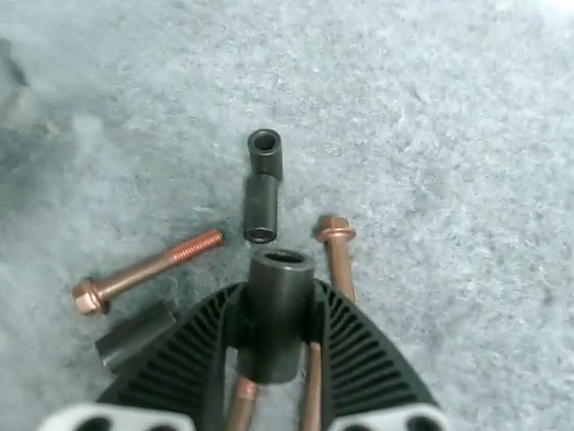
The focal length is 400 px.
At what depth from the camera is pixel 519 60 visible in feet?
0.968

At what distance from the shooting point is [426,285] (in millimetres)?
206

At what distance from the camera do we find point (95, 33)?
29.3cm

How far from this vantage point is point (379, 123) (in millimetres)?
260

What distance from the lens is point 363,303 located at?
0.655ft

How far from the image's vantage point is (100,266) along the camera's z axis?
203mm

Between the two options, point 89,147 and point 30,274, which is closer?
point 30,274

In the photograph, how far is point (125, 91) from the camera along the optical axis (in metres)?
0.265

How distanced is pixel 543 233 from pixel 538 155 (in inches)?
2.19

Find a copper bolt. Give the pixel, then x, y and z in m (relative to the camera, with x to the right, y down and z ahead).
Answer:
(143, 268), at (-0.075, 0.026, 0.197)

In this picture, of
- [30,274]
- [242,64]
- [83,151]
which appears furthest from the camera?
[242,64]

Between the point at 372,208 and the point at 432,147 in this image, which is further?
the point at 432,147

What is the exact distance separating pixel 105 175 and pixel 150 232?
0.048 meters

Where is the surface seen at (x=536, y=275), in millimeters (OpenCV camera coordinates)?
(124, 31, 211)

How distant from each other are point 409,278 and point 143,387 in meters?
0.153

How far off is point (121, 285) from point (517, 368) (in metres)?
0.188

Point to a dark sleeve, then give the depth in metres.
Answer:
(135, 332), 0.177 metres

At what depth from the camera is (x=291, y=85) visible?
10.76 inches

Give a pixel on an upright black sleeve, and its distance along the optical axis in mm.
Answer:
[275,315], 119 mm

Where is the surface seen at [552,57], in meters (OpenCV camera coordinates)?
(0.188, -0.116, 0.298)
